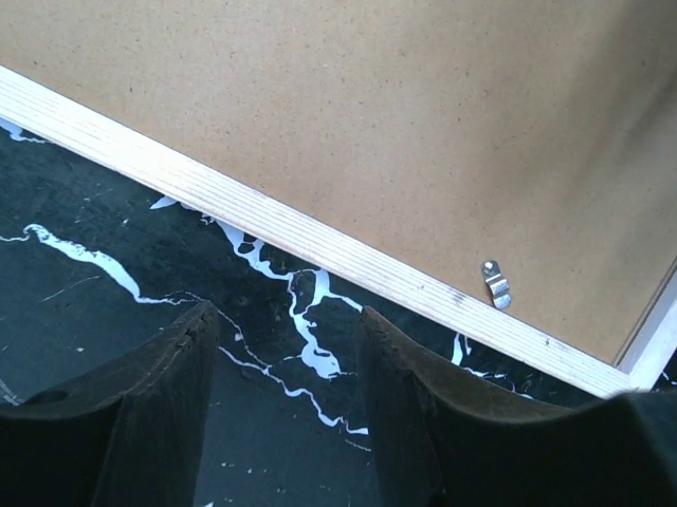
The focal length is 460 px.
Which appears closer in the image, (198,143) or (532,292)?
(198,143)

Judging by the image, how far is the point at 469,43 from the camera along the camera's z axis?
0.181 m

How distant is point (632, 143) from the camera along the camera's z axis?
0.670 feet

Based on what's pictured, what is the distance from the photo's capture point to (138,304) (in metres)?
0.176

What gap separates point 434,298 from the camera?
0.613 feet

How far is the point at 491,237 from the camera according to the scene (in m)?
0.199

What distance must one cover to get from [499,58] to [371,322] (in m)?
0.123

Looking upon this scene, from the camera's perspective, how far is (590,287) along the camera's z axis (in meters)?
0.214

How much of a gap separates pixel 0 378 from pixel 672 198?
294 millimetres

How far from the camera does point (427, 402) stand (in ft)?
0.244

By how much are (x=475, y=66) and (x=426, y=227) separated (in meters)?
0.065

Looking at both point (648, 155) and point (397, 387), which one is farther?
point (648, 155)

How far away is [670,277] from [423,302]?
0.125 metres

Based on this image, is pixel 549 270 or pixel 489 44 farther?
pixel 549 270

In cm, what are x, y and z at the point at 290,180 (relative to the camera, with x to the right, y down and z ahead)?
(-1.9, -2.8, 17.5)

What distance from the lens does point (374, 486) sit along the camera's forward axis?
0.727 feet

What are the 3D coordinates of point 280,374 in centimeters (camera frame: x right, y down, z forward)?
(-2.5, 5.3, 19.7)
